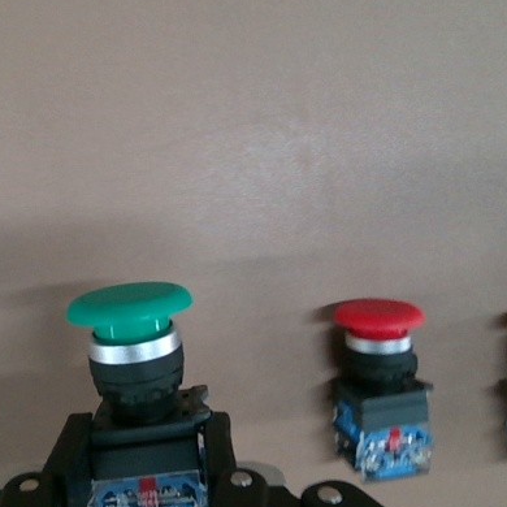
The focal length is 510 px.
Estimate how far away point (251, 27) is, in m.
0.23
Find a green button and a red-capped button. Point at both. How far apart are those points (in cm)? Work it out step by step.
Green button: at (126, 313), depth ≈ 14.6 cm
Red-capped button: at (368, 319), depth ≈ 22.4 cm
Difference across the image ≈ 10.0 cm
Depth difference = 22.4 − 14.6 = 7.8 cm
Distance = √(difference across the image² + depth difference²) = √(10.0² + 7.8²) = 12.7 cm
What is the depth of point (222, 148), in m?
0.23
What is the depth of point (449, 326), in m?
0.25
